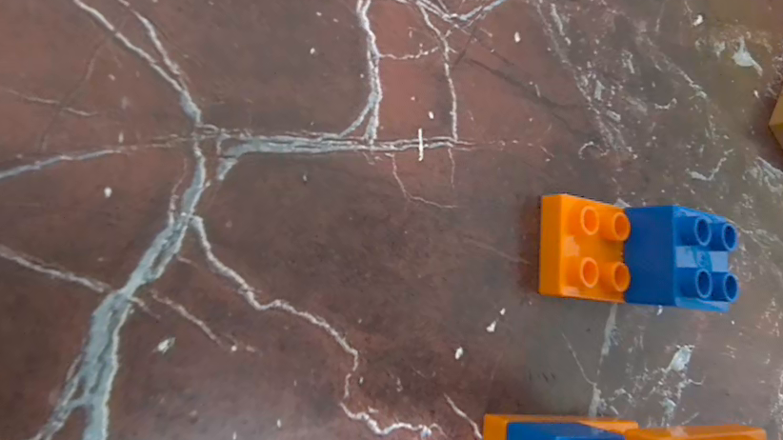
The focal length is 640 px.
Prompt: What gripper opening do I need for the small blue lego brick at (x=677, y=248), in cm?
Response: 3.6 cm.

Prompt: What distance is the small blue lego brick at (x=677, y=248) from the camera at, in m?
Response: 0.212 m.

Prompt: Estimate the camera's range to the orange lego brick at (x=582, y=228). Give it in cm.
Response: 21.0 cm.

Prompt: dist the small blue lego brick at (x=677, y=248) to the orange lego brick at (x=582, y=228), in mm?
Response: 33 mm.

